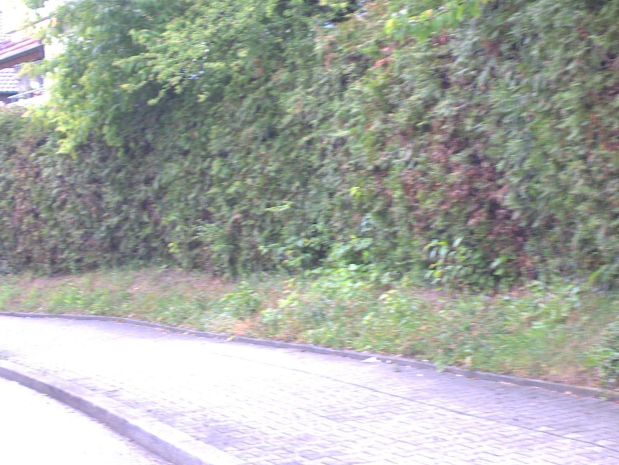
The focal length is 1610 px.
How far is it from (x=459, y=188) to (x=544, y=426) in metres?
3.95

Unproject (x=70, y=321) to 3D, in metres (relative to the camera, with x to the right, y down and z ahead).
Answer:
(-3.27, 1.20, 22.14)

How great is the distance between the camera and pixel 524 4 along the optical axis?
11.7 meters

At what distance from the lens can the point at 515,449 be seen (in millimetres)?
8645

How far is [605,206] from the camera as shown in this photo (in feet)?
33.8

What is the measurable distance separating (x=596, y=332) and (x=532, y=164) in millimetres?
1502

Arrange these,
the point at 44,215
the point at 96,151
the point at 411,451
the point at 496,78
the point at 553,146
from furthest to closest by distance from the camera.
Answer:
the point at 44,215 → the point at 96,151 → the point at 496,78 → the point at 553,146 → the point at 411,451

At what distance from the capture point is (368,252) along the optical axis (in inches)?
599

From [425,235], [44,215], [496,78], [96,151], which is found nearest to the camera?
[496,78]

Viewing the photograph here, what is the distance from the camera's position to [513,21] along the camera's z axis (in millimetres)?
12066

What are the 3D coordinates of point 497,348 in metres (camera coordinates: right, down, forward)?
(1.36, 0.83, 11.61)

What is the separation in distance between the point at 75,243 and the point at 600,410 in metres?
15.1

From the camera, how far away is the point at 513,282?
41.6 feet

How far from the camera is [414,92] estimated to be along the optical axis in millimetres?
13523

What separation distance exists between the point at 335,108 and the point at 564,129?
5.31 meters

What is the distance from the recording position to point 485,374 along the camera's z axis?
1125 centimetres

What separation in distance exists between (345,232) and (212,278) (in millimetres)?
3777

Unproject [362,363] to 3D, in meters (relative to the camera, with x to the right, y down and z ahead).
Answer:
(0.44, 1.07, 13.35)

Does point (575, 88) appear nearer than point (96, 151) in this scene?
Yes

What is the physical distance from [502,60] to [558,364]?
2635mm

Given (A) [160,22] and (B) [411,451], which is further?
(A) [160,22]

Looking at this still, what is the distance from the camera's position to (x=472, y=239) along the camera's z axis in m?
12.9

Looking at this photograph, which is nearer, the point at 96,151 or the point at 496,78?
the point at 496,78
